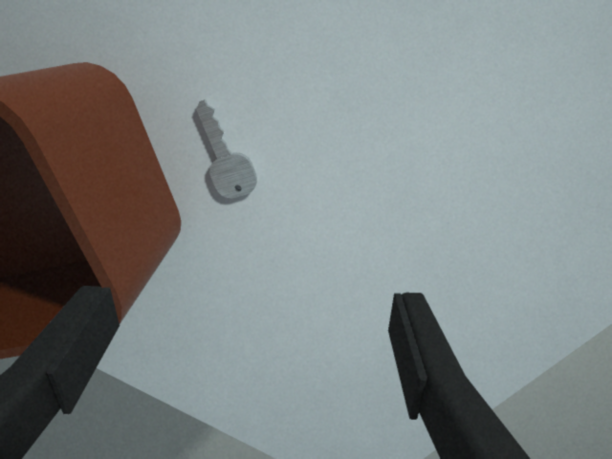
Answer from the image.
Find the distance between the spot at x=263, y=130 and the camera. roughly 221 mm
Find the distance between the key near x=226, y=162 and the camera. roughly 225 mm
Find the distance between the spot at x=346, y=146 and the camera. roughly 223 mm
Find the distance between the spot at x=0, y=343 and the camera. roughly 192 mm
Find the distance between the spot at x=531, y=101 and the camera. roughly 209 mm
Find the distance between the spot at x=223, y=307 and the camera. roughly 274 mm
